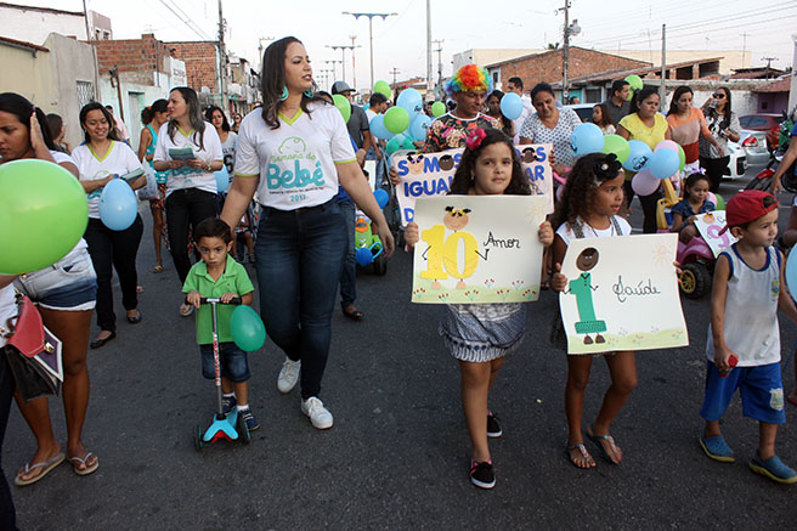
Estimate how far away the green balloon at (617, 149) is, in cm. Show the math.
Endpoints: (603, 140), (629, 154)
Physical size ≈ 26.9 cm
Apparent size = √((629 - 603)² + (154 - 140)²) = 30 px
Focal length ≈ 590 px
Distance from the camera = focal length · physical size / apparent size = 590 · 26.9 / 30 = 529.0 cm
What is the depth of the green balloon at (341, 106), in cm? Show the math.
Endpoints: (333, 95), (348, 120)
Physical size ≈ 32.4 cm
Apparent size = √((348 - 333)² + (120 - 95)²) = 29 px
Distance from the camera = focal length · physical size / apparent size = 590 · 32.4 / 29 = 659.2 cm
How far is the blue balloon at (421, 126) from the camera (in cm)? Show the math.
Endpoints: (424, 113), (414, 140)
Physical size ≈ 38.5 cm
Apparent size = √((424 - 414)² + (140 - 113)²) = 29 px
Distance from the camera = focal length · physical size / apparent size = 590 · 38.5 / 29 = 783.3 cm
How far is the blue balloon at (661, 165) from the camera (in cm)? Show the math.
Endpoints: (647, 163), (680, 163)
Physical size ≈ 31.5 cm
Apparent size = 680 - 647 = 33 px
Distance from the camera = focal length · physical size / apparent size = 590 · 31.5 / 33 = 563.2 cm
